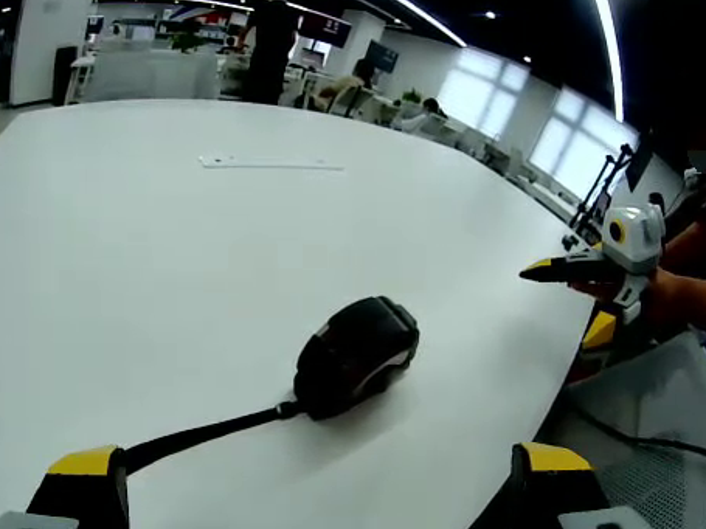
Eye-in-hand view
Prompt: The surface at (550,377) and the surface at (166,289): which is further from the camera?
Response: surface at (550,377)

Prompt: Can you tell how far the surface at (154,315) is from the camera, in centimetres?
Response: 23.3

Prompt: So how far away from us is the surface at (210,135) in this picture, in centimetres?
Response: 61.9

Prompt: Work out how much farther the surface at (241,126) lies from the camera than the surface at (456,492) does. (Unit: centimetres)
Response: 54.5

Prompt: For this image, determine the depth of the surface at (415,70). (Unit: centimetres)
Response: 601.1

